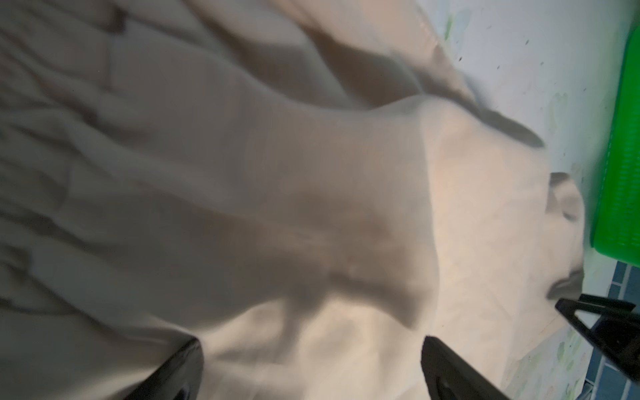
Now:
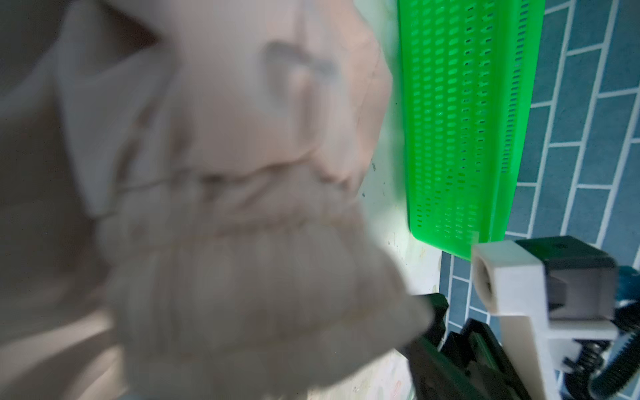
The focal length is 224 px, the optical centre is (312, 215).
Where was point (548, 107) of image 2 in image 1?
out of view
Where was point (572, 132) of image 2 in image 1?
out of view
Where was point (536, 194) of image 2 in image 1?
out of view
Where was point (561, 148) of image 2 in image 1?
out of view
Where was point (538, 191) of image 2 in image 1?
out of view
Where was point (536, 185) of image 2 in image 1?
out of view
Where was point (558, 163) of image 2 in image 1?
out of view
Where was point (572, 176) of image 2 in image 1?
out of view
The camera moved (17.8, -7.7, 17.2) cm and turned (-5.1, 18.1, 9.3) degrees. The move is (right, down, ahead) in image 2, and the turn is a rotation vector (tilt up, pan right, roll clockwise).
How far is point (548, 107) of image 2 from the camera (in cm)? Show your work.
In image 1: out of view, so can't triangulate
Depth by eye ≈ 39.0 cm
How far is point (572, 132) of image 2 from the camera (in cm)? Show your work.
In image 1: out of view, so can't triangulate
Depth by eye ≈ 37.7 cm
